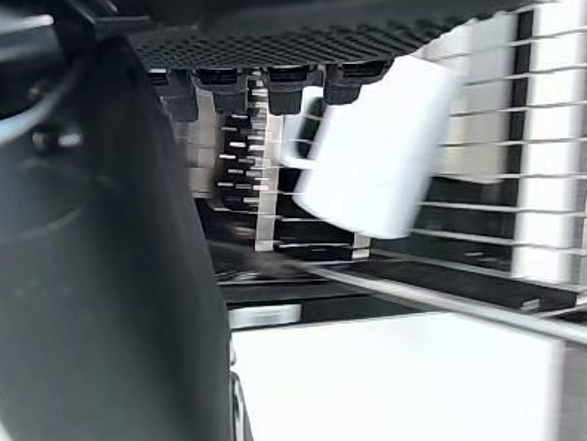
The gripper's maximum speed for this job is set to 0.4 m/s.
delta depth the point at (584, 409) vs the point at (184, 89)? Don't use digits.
Fifty-eight centimetres.

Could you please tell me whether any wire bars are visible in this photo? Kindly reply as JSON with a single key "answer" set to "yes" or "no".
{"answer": "yes"}

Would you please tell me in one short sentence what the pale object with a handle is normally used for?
It is normally used for drinking beverages such as coffee or tea.

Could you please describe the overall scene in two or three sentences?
A white or pale mug appears tilted near a metal wire rack, just below a dark mesh-like surface with a row of black pads. A large black part fills the left side, and a bright white flat surface lies at the bottom. Parts of the view look blurred, as if the camera was moving.

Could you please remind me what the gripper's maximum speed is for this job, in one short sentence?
The gripper's maximum speed is 0.4 m/s.

